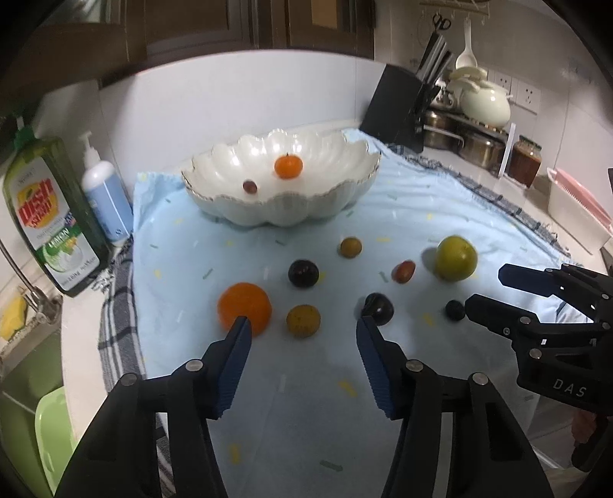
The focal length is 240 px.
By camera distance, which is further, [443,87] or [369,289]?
[443,87]

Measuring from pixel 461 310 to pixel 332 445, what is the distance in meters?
0.162

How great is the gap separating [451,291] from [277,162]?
12.38 inches

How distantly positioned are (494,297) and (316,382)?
21.2cm

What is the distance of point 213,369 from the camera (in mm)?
73

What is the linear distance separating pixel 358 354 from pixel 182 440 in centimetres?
15.3

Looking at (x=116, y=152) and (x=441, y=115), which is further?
(x=441, y=115)

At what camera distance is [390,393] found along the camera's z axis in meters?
0.065

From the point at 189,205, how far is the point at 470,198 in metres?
0.493

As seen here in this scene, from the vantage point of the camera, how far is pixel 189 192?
0.239 metres

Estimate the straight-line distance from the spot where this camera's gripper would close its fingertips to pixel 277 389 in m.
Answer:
0.065

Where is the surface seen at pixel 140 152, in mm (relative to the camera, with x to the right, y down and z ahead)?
(-269, -178, 291)

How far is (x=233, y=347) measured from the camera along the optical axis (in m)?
0.088

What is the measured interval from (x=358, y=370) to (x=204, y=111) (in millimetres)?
438

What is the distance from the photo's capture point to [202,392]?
0.064 meters

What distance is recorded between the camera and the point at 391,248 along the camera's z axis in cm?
25.7

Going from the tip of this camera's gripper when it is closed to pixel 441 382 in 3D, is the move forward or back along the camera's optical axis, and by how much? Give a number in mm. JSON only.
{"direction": "back", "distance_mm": 69}

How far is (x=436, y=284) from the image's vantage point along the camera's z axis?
8.50 inches

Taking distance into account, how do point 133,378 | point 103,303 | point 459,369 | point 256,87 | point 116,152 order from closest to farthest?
point 133,378 → point 459,369 → point 103,303 → point 116,152 → point 256,87

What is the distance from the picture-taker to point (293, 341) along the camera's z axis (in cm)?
18.2

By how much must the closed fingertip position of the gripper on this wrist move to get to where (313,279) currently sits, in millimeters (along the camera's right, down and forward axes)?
(9, -17, 87)

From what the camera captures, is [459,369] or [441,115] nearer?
[459,369]

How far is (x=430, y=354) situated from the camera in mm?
165

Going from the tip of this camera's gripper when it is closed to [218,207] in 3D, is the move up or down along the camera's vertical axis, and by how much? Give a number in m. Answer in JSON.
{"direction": "up", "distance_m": 0.091}

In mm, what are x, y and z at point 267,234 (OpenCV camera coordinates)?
(-43, -31, 280)

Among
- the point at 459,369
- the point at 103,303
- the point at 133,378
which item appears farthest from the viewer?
the point at 103,303

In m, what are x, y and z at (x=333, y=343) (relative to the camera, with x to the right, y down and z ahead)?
(0.024, 0.067, 0.180)
